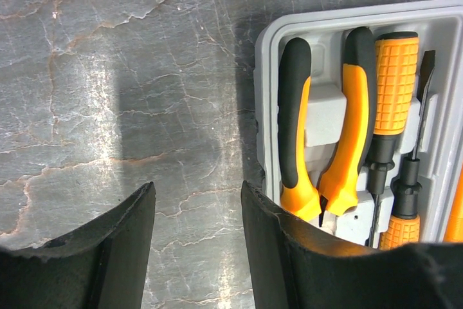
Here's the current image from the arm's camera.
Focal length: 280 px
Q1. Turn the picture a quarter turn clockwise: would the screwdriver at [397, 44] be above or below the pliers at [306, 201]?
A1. below

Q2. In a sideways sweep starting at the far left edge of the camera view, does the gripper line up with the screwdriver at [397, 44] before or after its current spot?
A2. after

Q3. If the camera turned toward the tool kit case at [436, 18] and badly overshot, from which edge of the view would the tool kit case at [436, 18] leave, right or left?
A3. left

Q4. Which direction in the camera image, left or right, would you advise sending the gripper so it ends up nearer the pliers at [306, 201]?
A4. right

